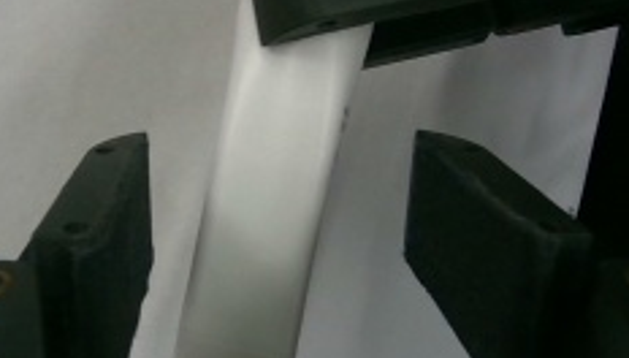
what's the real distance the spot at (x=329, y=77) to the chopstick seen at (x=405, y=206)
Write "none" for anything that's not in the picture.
none
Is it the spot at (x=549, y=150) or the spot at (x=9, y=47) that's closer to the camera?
The spot at (x=9, y=47).
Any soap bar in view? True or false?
False.
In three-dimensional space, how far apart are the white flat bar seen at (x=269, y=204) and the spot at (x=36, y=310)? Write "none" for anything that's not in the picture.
4.7cm.
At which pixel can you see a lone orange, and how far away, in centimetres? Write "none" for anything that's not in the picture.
none
